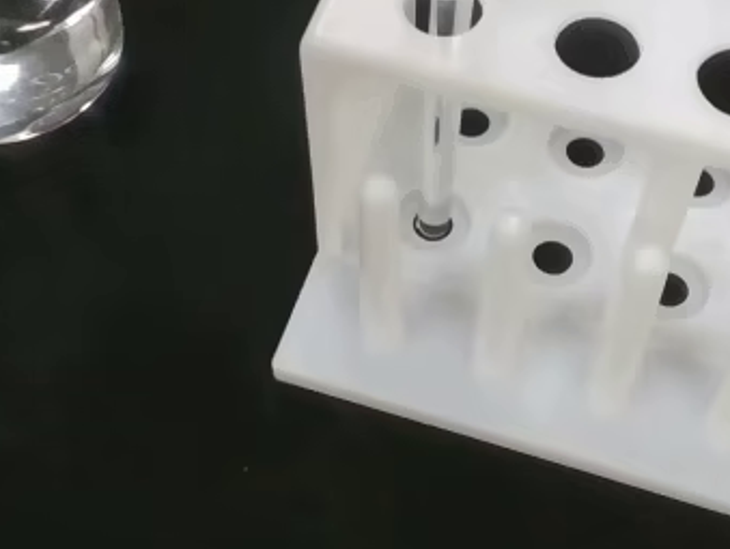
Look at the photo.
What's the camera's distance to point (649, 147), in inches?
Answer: approximately 9.4 inches
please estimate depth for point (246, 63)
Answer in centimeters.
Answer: approximately 35.2 centimeters
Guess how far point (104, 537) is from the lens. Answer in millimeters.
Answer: approximately 292 millimeters
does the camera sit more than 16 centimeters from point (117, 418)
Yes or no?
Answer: yes
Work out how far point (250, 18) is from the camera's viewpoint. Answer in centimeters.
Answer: approximately 35.9 centimeters
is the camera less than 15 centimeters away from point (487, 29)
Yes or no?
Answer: no
